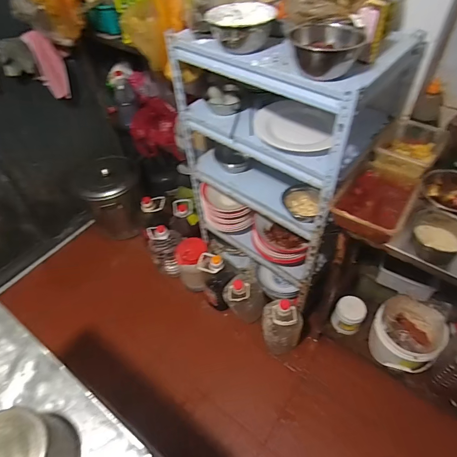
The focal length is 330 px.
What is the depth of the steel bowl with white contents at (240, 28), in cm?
84.4
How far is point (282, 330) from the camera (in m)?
1.348
